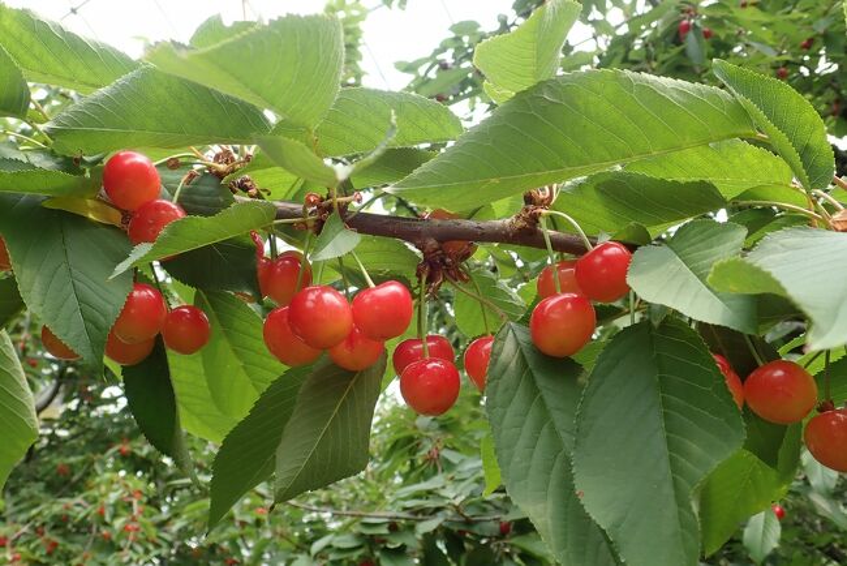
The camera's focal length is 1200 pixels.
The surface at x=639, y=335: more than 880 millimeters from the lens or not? nope
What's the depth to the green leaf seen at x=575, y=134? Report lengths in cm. Approximately 36.3 centimeters.
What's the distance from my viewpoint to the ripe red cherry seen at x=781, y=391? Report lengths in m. 0.357 meters.
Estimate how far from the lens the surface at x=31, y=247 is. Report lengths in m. 0.371 meters, roughly.
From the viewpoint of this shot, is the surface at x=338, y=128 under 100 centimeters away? yep
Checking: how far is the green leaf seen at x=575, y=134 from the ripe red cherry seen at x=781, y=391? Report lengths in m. Straight line: 0.098 meters.
